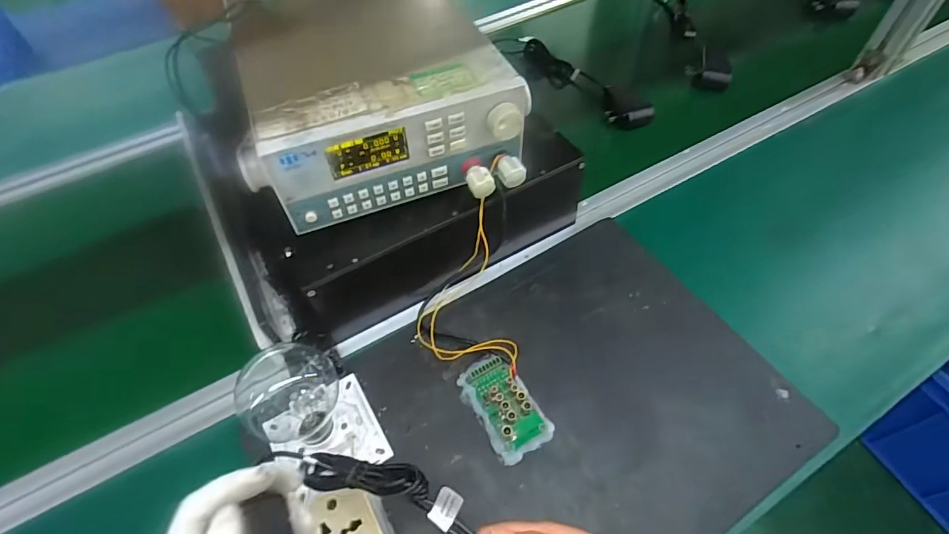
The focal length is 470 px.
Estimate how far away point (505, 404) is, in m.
0.41
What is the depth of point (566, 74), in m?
0.71
